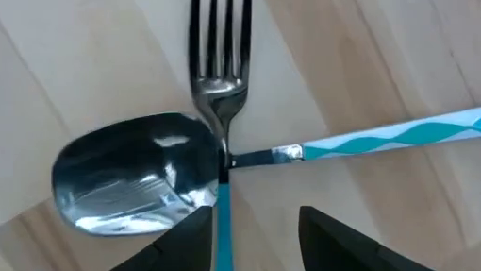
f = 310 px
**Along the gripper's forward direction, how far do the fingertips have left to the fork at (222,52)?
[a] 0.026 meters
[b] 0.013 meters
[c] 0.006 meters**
[a] 0.026 meters

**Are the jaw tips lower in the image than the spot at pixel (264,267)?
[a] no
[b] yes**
[a] no

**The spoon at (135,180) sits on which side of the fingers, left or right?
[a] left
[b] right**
[a] left

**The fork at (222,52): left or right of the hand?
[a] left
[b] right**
[a] left

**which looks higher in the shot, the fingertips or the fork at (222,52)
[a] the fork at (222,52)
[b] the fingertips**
[a] the fork at (222,52)

